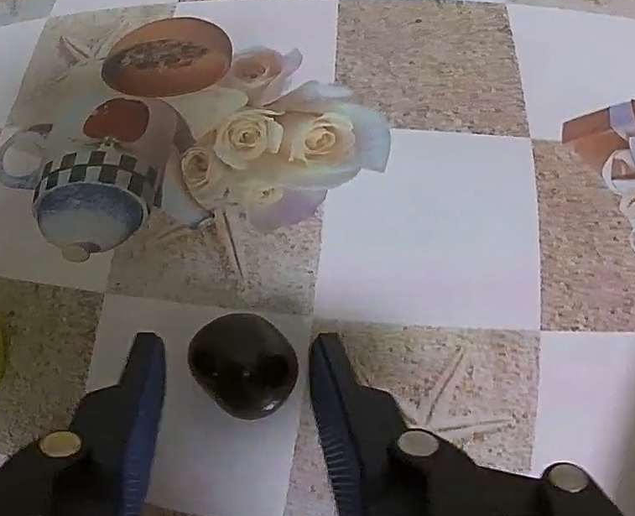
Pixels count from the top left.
Prompt: From the camera, how far is the surface at (151, 245)? Reply in plain English.
Response: About 15.7 cm.

Prompt: From this vantage point, how far off is the surface at (93, 250)? Reply in plain English.
Response: It's about 15.9 cm away.

Prompt: Report the depth value at the surface at (397, 6). Reply in plain English.
Response: The surface at (397, 6) sits about 17.8 cm away.

Prompt: How far is the surface at (601, 205) from where the picture was taken? Reply in plain English.
Response: The depth is 14.7 cm.

Prompt: Which of the surface at (13, 397) or the surface at (188, 75) is the shorter distance from the camera? Reply in plain English.
Response: The surface at (13, 397), it seems.

